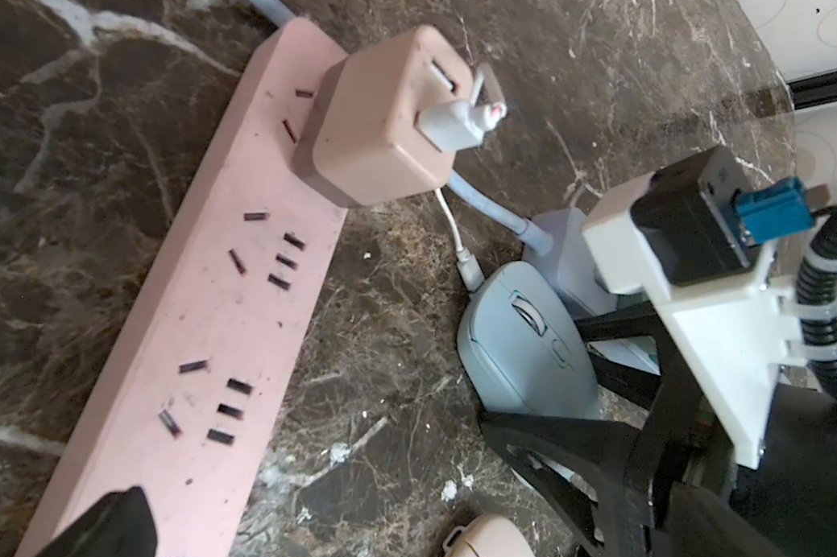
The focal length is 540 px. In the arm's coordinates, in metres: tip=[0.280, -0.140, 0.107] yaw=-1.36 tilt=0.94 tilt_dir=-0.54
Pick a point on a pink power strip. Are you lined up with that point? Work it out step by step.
Pink power strip: at (214, 319)
Where the gripper would land if lowered vertically: (225, 449)
Offset right in the image: about -0.004 m
Offset up in the image: about 0.032 m
Image right, in the arm's axes = (cos(yaw), sin(yaw)) = (cos(-1.36), sin(-1.36)) = (0.209, -0.978)
Image up, in the arm's axes = (-sin(yaw), cos(yaw)) = (0.978, 0.209)
Move = offset right * image right + offset up * image up = -0.004 * (0.209, -0.978) + 0.032 * (0.978, 0.209) = (0.030, 0.011) m
Target = tip + move = (0.280, -0.140) + (0.030, 0.011) = (0.310, -0.129) m
Distance to move = sqrt(0.030^2 + 0.011^2) = 0.032 m
Lined up (within 0.02 m)? 0.032 >= 0.02, so no
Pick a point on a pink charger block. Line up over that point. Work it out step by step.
Pink charger block: at (383, 117)
Where the gripper would land if lowered vertically: (225, 449)
Offset right in the image: about 0.021 m
Offset up in the image: about 0.082 m
Image right, in the arm's axes = (cos(yaw), sin(yaw)) = (cos(-1.36), sin(-1.36)) = (0.209, -0.978)
Image up, in the arm's axes = (-sin(yaw), cos(yaw)) = (0.978, 0.209)
Move = offset right * image right + offset up * image up = 0.021 * (0.209, -0.978) + 0.082 * (0.978, 0.209) = (0.085, -0.003) m
Target = tip + move = (0.280, -0.140) + (0.085, -0.003) = (0.365, -0.143) m
Distance to move = sqrt(0.085^2 + (-0.003)^2) = 0.085 m
Already lined up (within 0.02 m)? 0.085 >= 0.02, so no
